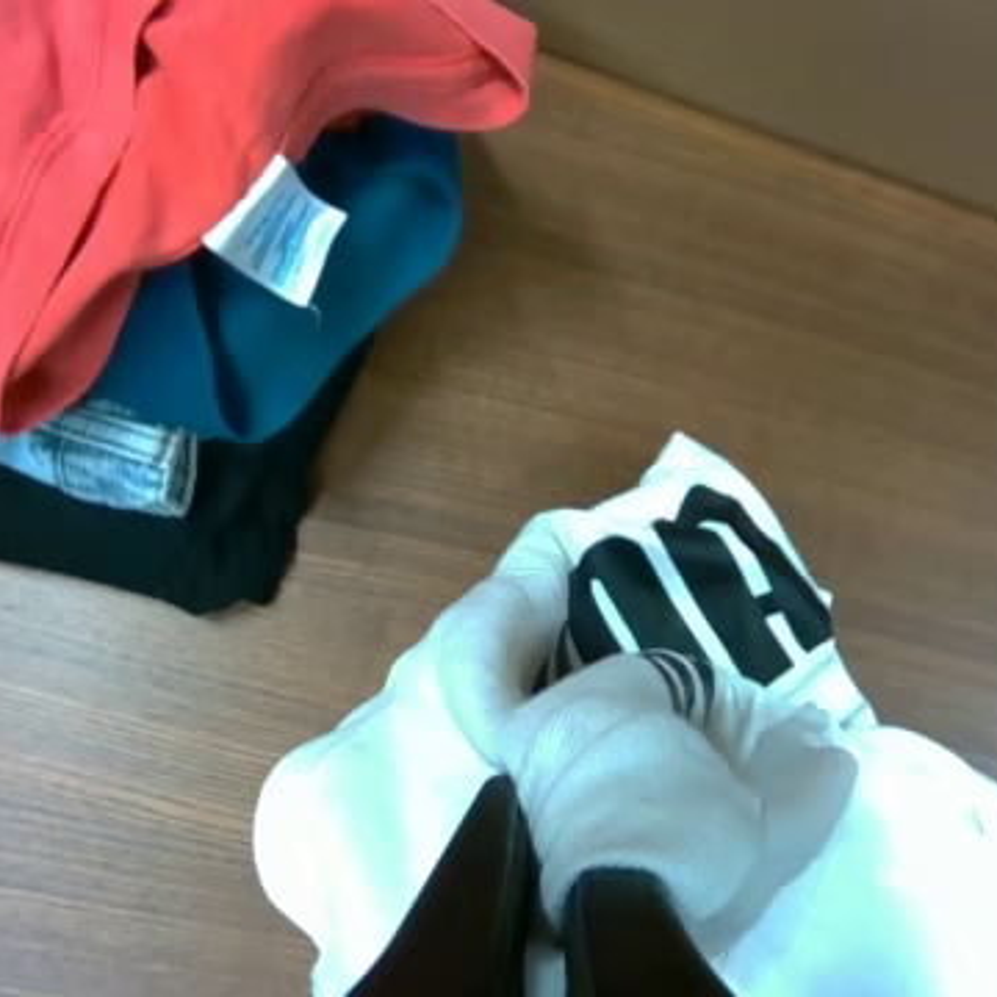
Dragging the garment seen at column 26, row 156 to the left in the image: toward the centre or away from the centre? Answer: away from the centre
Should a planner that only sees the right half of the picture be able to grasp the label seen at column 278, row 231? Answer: no
